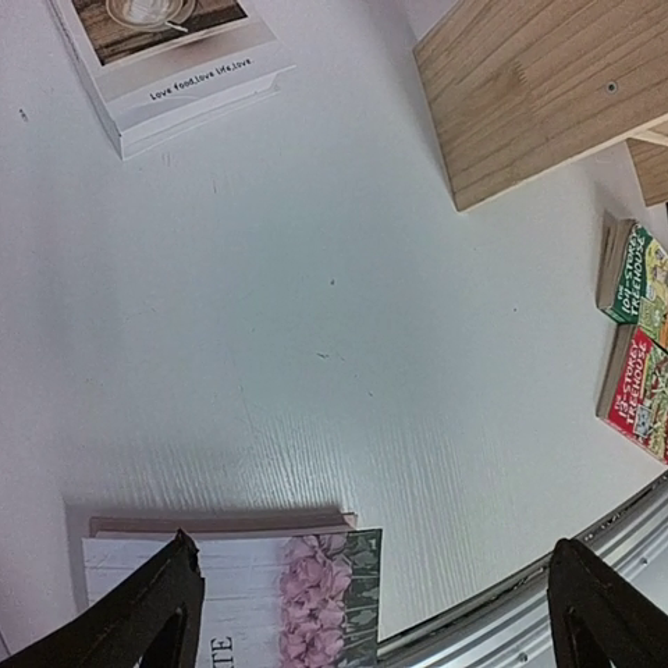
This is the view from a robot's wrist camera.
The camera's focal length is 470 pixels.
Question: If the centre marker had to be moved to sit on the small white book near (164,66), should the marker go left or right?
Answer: Left

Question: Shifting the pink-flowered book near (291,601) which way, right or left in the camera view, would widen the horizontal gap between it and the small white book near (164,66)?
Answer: Right

